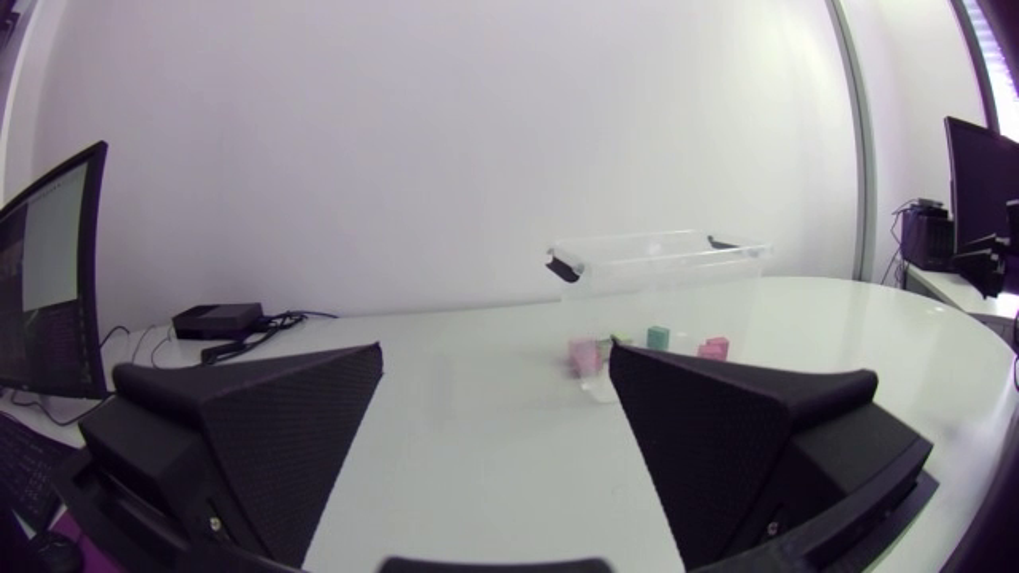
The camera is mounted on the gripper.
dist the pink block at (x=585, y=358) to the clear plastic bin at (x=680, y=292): 14.1 cm.
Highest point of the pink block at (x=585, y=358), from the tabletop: 7.5 cm.
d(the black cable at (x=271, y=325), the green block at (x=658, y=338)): 79.0 cm.
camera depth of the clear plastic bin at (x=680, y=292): 37.1 cm.
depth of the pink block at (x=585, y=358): 42.2 cm.
